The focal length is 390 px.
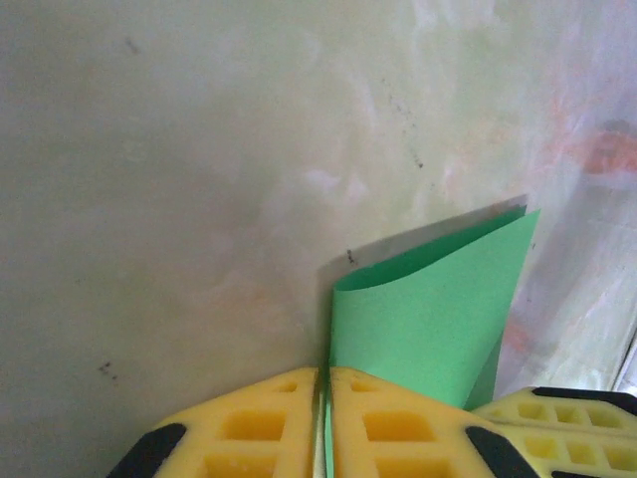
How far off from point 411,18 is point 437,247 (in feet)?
0.196

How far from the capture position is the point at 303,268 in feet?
0.269

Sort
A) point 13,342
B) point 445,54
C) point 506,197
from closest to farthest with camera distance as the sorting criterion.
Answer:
point 13,342
point 445,54
point 506,197

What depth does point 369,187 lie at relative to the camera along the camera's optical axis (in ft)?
0.290

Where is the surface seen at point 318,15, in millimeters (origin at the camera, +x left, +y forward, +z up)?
(0, 69, 40)

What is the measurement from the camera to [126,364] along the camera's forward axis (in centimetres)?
6.3

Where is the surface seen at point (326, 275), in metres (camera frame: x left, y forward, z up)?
(-0.002, 0.087, -0.008)

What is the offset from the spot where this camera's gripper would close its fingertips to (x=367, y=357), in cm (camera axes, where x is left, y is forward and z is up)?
(-1.2, 0.8, -0.2)

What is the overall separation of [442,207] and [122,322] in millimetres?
84

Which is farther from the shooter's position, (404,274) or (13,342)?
(404,274)

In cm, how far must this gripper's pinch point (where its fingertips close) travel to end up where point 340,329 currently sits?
1.0

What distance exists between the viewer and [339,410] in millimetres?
68

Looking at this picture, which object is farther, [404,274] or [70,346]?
[404,274]

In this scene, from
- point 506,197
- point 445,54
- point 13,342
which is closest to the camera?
point 13,342

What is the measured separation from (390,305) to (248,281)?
45mm

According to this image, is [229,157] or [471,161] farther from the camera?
[471,161]

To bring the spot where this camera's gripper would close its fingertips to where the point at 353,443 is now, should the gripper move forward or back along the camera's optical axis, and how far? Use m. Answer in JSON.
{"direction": "back", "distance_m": 0.037}

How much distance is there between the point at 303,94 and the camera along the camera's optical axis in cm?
7.1

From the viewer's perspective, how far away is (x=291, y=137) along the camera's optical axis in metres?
0.072

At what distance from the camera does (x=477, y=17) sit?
98 millimetres

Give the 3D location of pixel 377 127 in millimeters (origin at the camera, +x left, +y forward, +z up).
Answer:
(-13, 85, 24)

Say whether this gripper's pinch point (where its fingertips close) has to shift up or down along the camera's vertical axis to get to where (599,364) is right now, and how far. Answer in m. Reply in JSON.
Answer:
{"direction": "down", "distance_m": 0.075}

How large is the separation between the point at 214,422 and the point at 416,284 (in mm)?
65

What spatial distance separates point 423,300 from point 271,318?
52 millimetres

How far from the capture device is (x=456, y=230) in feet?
0.386

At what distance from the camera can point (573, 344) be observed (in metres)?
0.247

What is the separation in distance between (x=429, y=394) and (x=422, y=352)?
2.3cm
